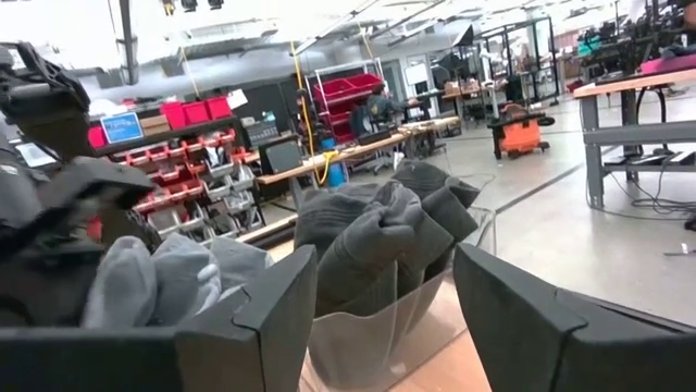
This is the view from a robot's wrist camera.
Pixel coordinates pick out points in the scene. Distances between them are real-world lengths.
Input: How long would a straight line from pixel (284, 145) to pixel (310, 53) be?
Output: 3.62 m
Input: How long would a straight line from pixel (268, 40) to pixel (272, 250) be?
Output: 5.56 m
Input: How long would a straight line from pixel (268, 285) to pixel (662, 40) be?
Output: 3.30 m
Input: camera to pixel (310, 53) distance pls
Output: 5.70 m
